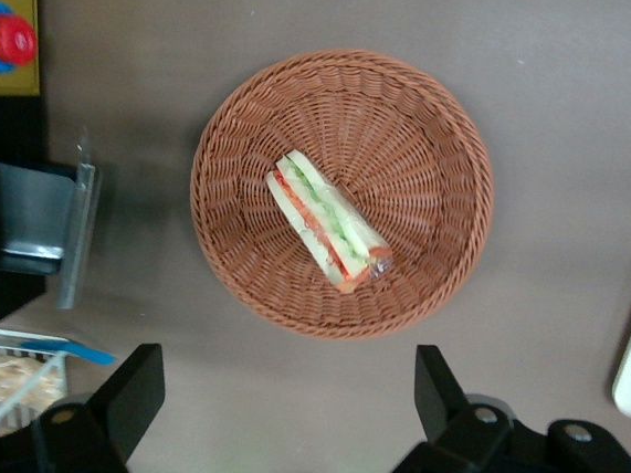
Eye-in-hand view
Prompt: how far to the basket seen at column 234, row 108 from gripper tips in each direction
Don't use digits.
Response: Left three inches; up four inches; forward ten inches.

Prompt: Measure the gap from the fingertips to the sandwich. Don't use digits.
Response: Nine inches.

